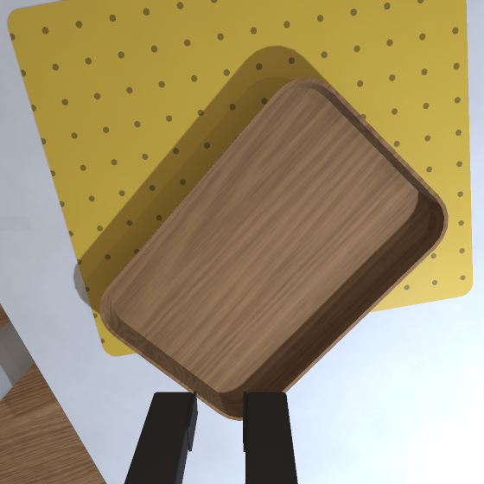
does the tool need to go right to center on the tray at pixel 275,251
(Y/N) Y
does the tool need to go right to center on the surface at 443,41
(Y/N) Y
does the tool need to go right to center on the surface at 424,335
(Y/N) Y
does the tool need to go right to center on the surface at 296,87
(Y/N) Y
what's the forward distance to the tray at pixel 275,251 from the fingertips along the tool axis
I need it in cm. roughly 17.8 cm
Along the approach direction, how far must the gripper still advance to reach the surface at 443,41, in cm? roughly 20.0 cm
